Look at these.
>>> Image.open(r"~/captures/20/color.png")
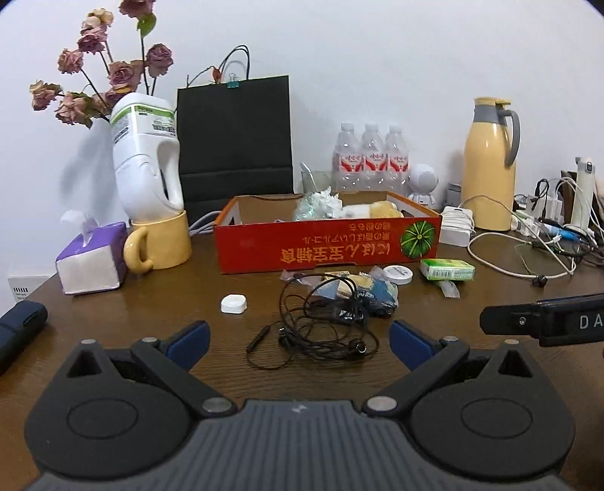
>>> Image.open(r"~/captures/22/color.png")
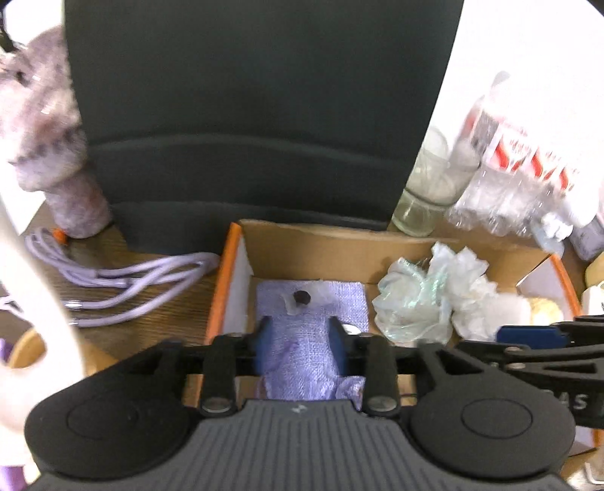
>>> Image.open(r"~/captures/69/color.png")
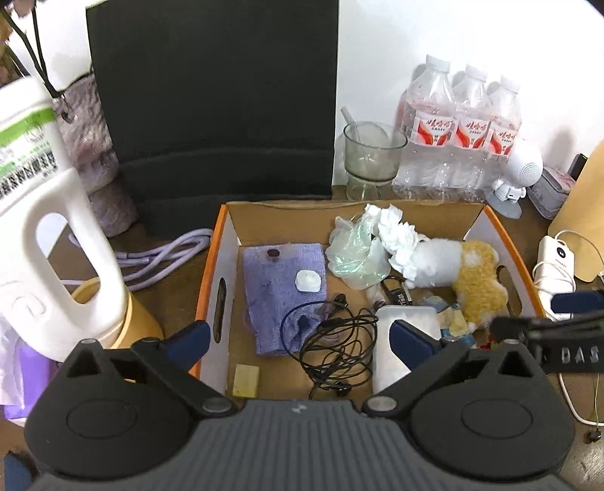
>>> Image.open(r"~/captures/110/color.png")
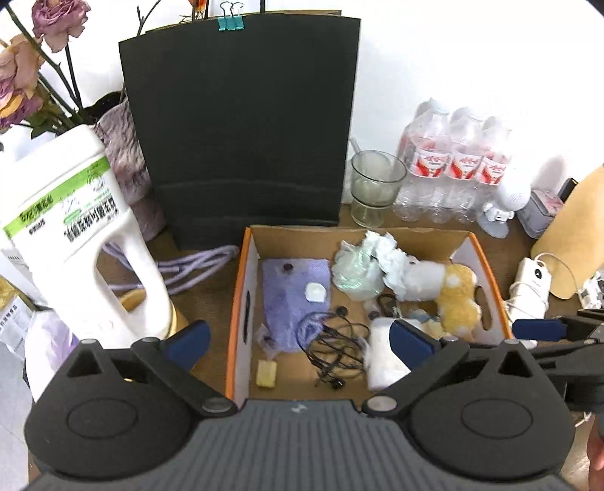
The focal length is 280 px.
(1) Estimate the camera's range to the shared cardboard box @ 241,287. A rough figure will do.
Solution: 31 centimetres
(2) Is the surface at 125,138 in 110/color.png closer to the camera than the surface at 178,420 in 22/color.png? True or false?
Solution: false
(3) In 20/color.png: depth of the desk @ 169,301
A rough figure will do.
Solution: 32 centimetres
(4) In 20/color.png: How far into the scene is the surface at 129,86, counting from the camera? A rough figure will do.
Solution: 41 centimetres
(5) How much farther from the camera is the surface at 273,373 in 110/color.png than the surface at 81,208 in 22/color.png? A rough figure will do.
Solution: 7 centimetres
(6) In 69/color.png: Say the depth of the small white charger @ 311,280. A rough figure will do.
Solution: 30 centimetres
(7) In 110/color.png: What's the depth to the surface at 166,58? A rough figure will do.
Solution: 21 centimetres
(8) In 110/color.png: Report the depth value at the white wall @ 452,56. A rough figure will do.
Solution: 28 centimetres
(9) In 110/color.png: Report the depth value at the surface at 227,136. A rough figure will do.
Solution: 29 centimetres
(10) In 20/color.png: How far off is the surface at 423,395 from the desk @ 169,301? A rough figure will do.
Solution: 32 centimetres
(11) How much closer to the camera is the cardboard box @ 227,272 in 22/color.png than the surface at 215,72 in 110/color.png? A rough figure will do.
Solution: 6 centimetres
